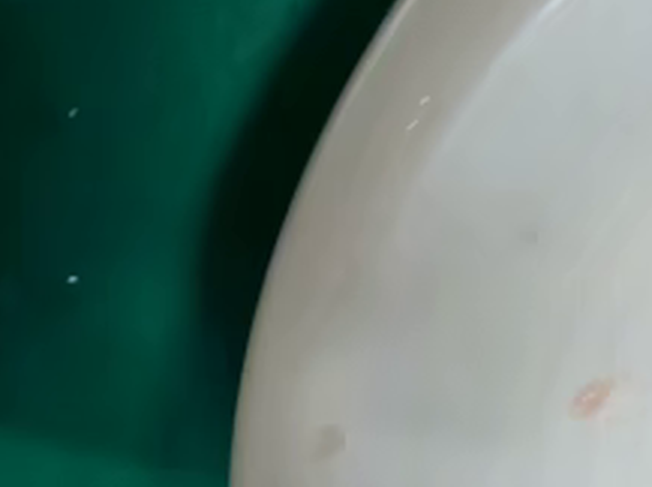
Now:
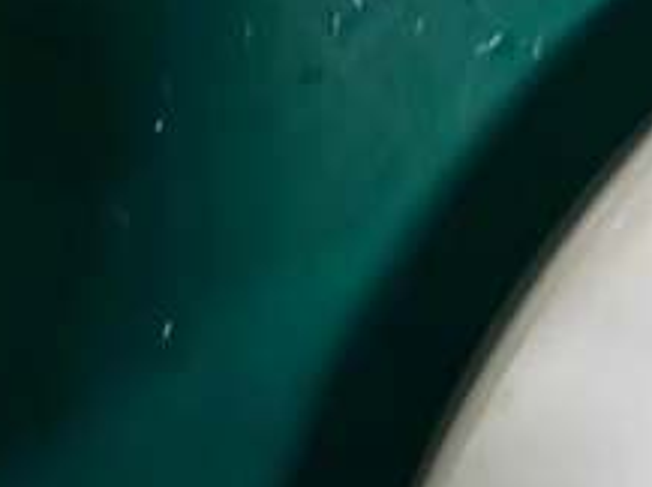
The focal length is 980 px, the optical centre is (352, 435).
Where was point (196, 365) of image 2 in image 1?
[106, 308]
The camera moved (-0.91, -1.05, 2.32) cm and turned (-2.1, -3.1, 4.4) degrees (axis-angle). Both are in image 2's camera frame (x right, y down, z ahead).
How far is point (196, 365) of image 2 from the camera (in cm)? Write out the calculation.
Match in image 1: (106, 308)
Lens distortion: small
Corrected for the turn = (106, 308) rotated by (2.1, 3.1, -4.4) degrees = (150, 290)
Disparity in y = 290 - 365 = -75 px
Pixels from centre = 290 - 435 = -145 px
Depth = (focal length * move down - pixels from centre * move ahead) / disparity = (980 * (-1.05) - (-145) * 2.32) / (-75) = (-1029 - (-336.4)) / (-75) = -692.6 / (-75) = 9.2 cm
